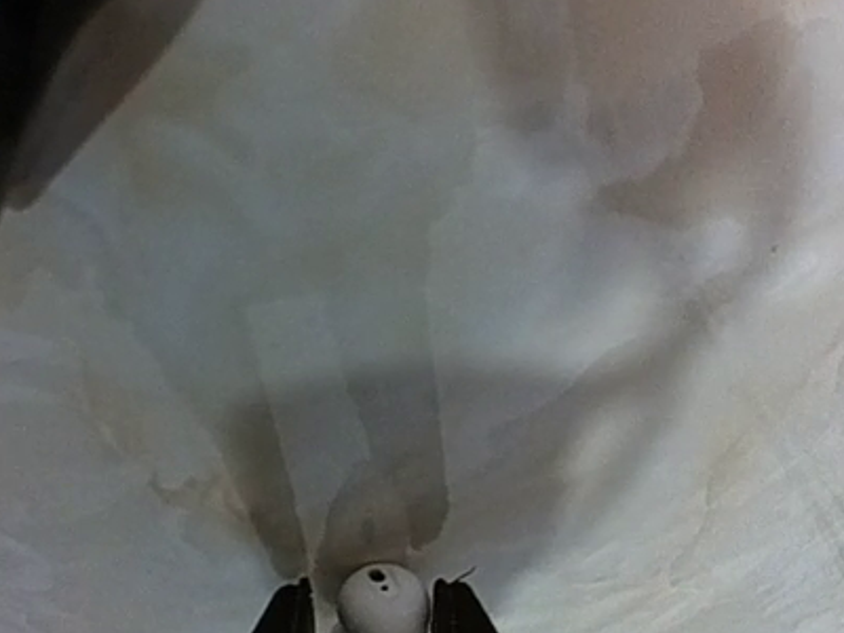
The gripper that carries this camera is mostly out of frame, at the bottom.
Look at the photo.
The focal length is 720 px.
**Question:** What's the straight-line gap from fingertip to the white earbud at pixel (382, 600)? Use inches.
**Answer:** 0.4 inches

